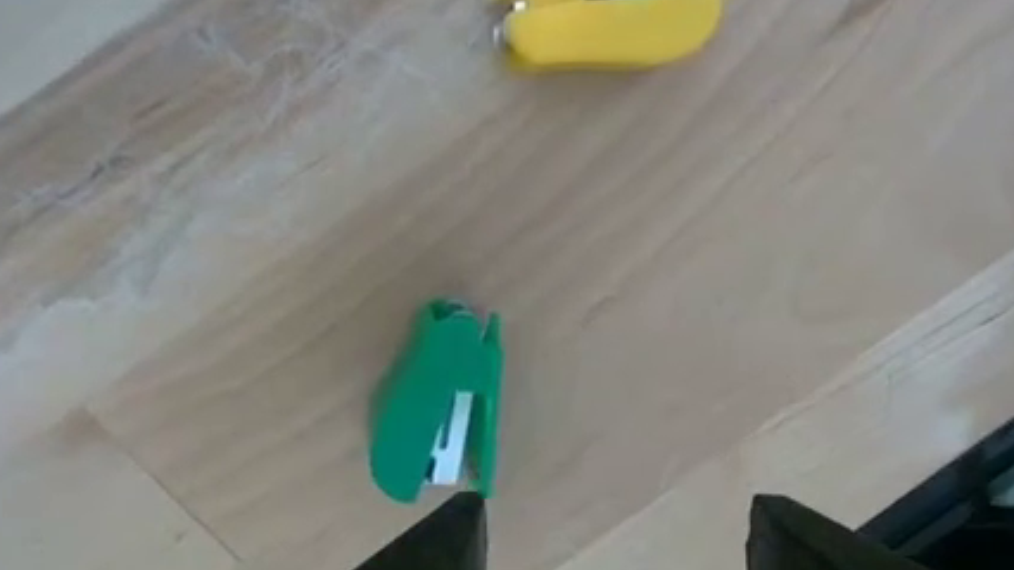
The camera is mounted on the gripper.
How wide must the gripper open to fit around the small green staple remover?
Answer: 2.7 centimetres.
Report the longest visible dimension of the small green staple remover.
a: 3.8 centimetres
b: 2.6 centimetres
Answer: a
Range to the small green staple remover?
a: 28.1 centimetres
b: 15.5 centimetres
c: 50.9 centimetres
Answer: b
